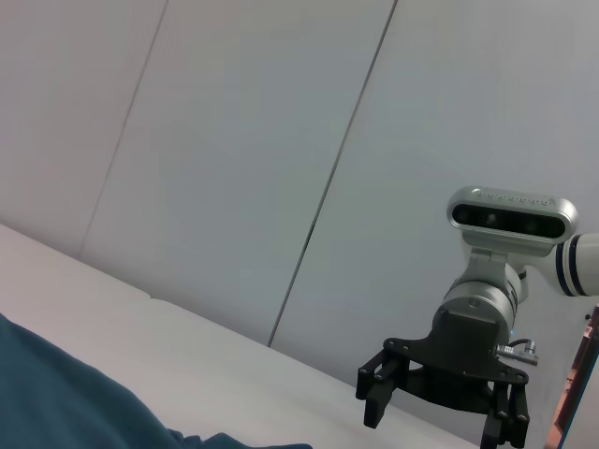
<question>what's the real distance pixel (50,146) to pixel (18,91)</question>
<answer>12.7 centimeters</answer>
<question>depth of pixel (246,23) relative to pixel (565,24), how much more</question>
<answer>13.4 centimeters</answer>
<question>depth of pixel (278,168)</question>
<answer>93.0 centimeters</answer>
<question>How far is pixel (593,422) beyond pixel (50,146) as seen from the camera?</question>
<answer>99.4 centimeters</answer>
<question>does pixel (206,430) exceed 70 centimeters in distance from the camera</question>
<answer>no</answer>
<question>Camera distance of pixel (18,91)?</question>
<answer>107.1 centimeters</answer>
